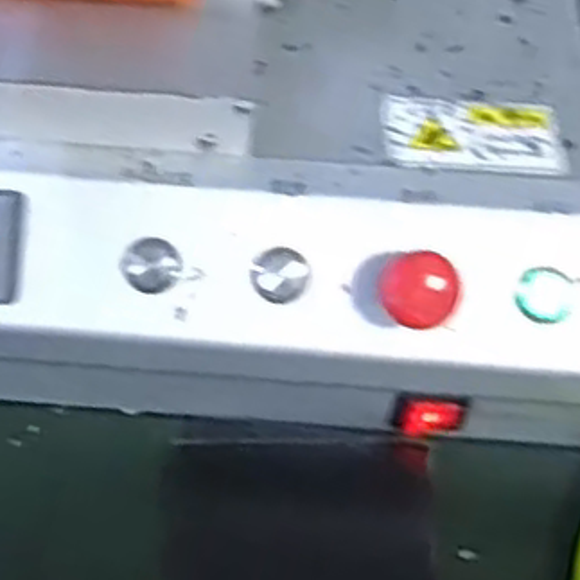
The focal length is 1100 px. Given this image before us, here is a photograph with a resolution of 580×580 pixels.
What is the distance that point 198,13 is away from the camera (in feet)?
1.405

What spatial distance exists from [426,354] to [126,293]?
11.6cm

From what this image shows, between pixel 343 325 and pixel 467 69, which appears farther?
pixel 467 69

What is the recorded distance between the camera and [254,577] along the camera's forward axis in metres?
0.450

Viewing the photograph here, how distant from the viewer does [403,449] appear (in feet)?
1.626

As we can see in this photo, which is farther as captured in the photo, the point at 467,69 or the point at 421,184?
the point at 467,69

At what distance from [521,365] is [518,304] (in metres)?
0.023

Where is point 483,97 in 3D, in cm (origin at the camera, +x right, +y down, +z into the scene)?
(8.1, -8.1, 47.0)

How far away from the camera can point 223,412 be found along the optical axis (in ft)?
1.607

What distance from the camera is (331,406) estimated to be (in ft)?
1.592

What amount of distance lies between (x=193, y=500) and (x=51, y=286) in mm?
112

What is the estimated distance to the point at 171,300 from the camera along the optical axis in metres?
0.422

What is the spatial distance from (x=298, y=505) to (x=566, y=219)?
0.160m

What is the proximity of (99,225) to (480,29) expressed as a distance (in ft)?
0.658

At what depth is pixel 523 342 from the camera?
0.435 metres

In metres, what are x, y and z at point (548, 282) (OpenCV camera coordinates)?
(0.097, -0.004, 0.433)

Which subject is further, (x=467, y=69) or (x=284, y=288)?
(x=467, y=69)

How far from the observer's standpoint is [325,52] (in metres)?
0.472

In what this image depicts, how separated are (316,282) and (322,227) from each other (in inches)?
0.84

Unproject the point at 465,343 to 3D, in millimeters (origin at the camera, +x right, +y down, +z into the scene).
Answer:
(66, 20, 432)

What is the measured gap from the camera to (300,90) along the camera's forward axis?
1.491 feet
